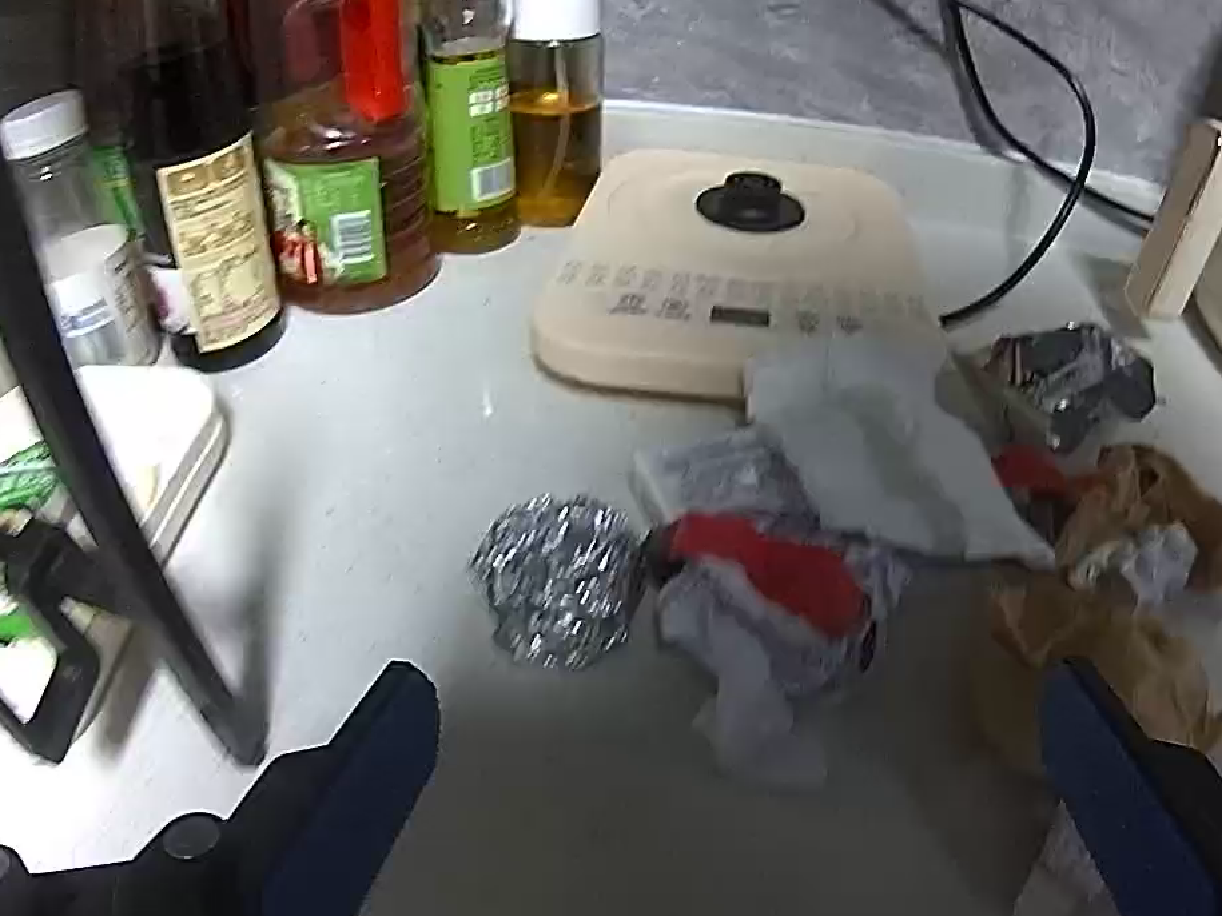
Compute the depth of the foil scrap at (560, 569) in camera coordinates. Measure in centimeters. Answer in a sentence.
The camera is separated from the foil scrap at (560, 569) by 21.3 cm.
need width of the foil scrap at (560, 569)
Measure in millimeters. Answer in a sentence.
A gripper closing on the foil scrap at (560, 569) needs an opening of about 45 mm.
